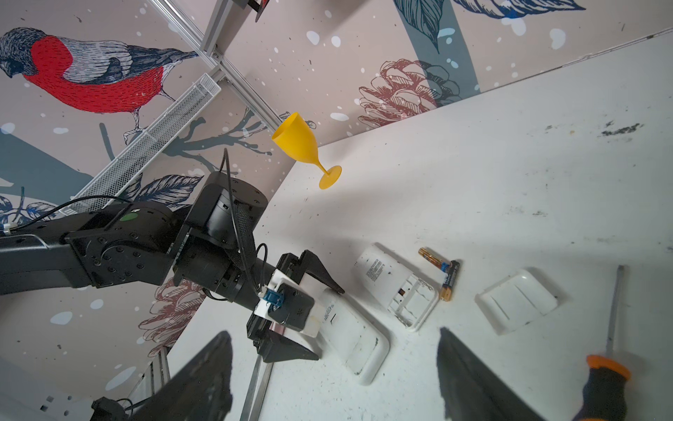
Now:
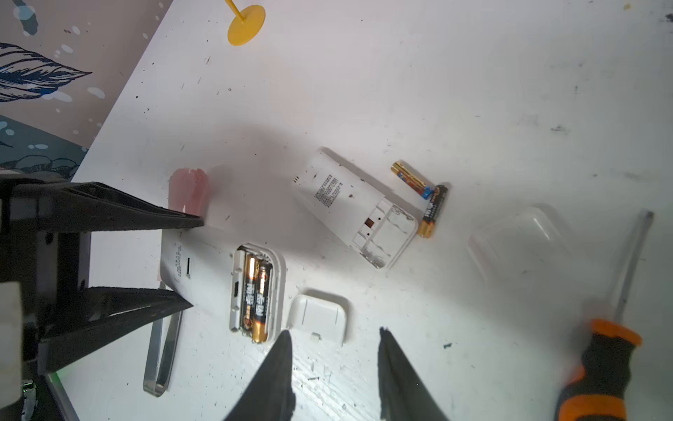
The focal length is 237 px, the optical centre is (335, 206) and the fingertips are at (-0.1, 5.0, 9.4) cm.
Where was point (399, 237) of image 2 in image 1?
[424, 303]
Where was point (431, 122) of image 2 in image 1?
[446, 219]
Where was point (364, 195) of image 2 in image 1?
[398, 272]
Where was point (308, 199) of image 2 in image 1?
[362, 276]
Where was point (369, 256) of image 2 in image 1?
[401, 318]
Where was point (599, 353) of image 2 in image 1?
[597, 386]
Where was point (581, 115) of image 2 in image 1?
[553, 202]
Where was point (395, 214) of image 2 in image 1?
[421, 286]
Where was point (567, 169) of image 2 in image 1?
[549, 240]
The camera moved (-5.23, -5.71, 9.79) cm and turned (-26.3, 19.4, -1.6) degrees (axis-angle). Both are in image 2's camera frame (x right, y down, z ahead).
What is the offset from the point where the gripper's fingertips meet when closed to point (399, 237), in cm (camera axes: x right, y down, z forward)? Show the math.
In image 1: (424, 303)
Lens distortion: small
Corrected for the turn = (424, 303) rotated by (26.3, -19.4, 1.6) degrees = (335, 187)
Shift in x = 335 − 399 = -64 px
Pixels from centre = 335 − 335 = 0 px
Depth = (focal length × move right − pixels from centre × move ahead) / shift = (237 × (-5.23) − 0 × 9.79) / (-64) = (-1239.51 − 0) / (-64) = -1239.51 / (-64) = 19.4 cm
Right of the camera ≈ 5.3 cm
Down from the camera ≈ 2.3 cm
From the fingertips = (right, down, depth) − fingertips = (5.3, 2.3, 19.4) − (-0.1, 5.0, 9.4) = (5.4, -2.7, 10.0) cm
If I closed now, would that point be between the fingertips? no
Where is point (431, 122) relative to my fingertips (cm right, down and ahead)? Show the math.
In image 1: (446, 219)
Lens distortion: small
Corrected for the turn = (446, 219) rotated by (26.3, -19.4, 1.6) degrees = (363, 110)
Shift in x = 363 − 431 = -68 px
Pixels from centre = 363 − 335 = 28 px
Depth = (focal length × move right − pixels from centre × move ahead) / shift = (237 × (-5.23) − 28 × 9.79) / (-68) = (-1239.51 − 274.12) / (-68) = -1513.63 / (-68) = 22.3 cm
Right of the camera ≈ 9.0 cm
Down from the camera ≈ -7.4 cm
From the fingertips = (right, down, depth) − fingertips = (9.0, -7.4, 22.3) − (-0.1, 5.0, 9.4) = (9.1, -12.4, 12.9) cm
If I closed now, would that point be between the fingertips? no
